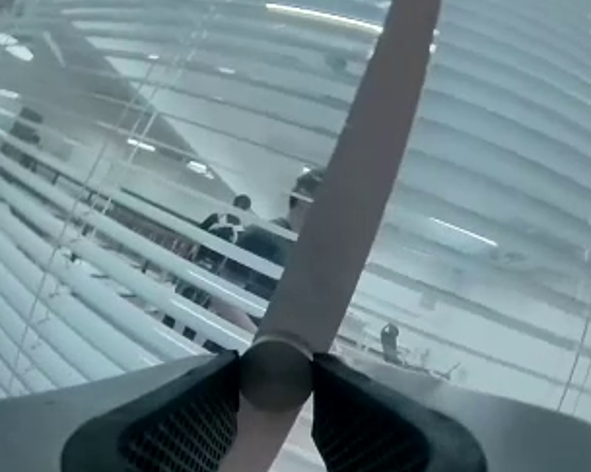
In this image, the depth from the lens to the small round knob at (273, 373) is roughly 113 mm.
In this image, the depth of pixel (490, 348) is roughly 121 mm.
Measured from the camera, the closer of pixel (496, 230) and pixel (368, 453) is pixel (368, 453).
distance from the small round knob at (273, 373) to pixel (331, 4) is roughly 226 mm
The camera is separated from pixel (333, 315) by 121 mm.
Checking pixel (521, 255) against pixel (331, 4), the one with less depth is pixel (521, 255).
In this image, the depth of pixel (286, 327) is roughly 120 mm.
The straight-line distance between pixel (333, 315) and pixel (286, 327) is 20 mm.
